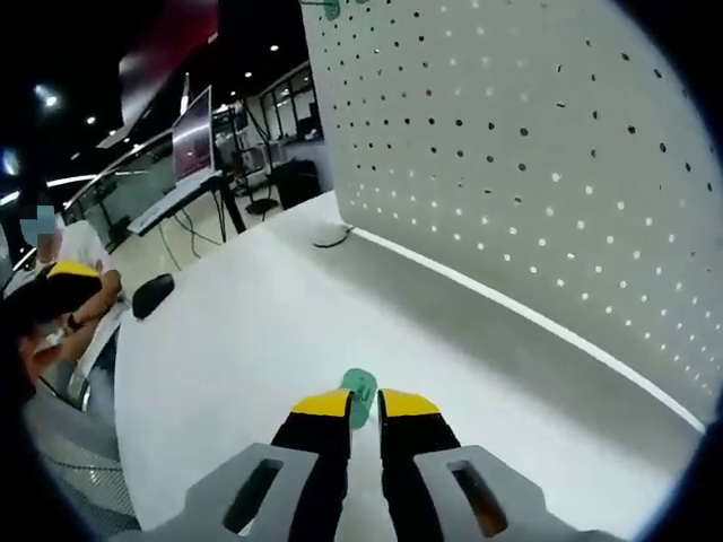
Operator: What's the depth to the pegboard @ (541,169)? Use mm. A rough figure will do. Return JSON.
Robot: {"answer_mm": 114}
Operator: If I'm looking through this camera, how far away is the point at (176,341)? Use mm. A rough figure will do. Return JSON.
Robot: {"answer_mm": 214}
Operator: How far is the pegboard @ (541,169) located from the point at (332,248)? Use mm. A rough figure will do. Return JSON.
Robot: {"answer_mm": 257}
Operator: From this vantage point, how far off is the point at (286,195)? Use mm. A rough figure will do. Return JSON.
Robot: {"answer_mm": 2443}
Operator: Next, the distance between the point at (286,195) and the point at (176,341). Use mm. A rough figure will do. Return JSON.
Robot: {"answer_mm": 2531}
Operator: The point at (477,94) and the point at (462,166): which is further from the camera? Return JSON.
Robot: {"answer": "point at (462,166)"}
